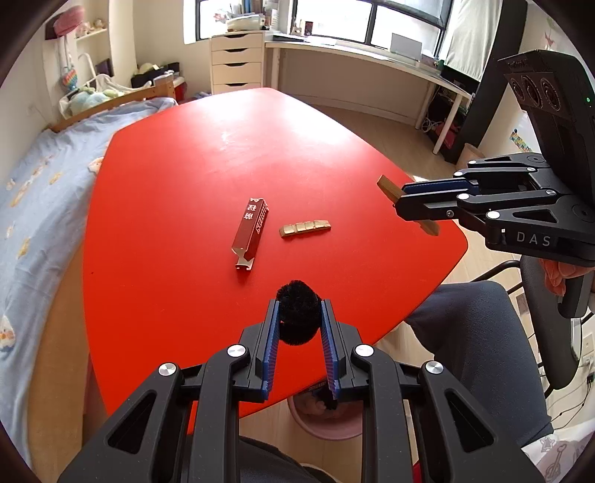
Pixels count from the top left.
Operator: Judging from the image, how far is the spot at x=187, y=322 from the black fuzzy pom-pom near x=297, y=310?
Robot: 5.3 inches
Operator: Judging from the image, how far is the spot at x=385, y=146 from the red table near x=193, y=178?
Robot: 56.8 inches
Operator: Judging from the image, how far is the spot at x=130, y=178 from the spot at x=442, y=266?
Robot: 19.6 inches
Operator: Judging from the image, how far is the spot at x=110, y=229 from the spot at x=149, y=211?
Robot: 2.7 inches
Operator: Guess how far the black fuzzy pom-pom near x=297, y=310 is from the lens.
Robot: 4.4 inches
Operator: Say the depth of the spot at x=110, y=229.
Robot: 9.4 inches
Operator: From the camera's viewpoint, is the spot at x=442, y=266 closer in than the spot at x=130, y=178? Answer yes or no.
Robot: yes
